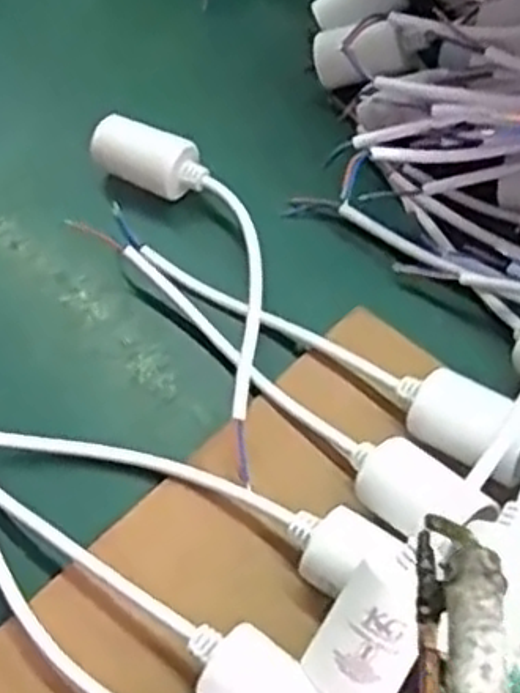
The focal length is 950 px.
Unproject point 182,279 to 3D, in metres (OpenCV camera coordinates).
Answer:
(-0.034, -0.029, 0.411)

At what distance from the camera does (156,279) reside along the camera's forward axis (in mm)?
414

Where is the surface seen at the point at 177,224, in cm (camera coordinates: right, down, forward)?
(-3.9, -5.7, 44.4)

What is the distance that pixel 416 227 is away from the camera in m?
0.411

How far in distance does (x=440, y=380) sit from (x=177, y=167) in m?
0.157

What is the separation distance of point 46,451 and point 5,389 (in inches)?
1.49

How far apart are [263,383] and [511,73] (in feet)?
0.516

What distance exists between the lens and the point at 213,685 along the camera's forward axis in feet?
0.970

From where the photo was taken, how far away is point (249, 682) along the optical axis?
11.58 inches

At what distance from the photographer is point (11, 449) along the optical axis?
368 mm

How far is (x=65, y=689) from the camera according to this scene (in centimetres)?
31.4

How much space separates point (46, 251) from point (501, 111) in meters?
0.206

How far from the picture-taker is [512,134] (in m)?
0.397

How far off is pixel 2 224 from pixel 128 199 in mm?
60

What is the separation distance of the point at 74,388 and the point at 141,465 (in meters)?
0.049

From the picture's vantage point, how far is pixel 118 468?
1.199 ft

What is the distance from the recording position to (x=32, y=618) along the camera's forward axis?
33.3 centimetres

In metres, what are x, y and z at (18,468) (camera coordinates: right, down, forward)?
(-0.095, 0.048, 0.370)
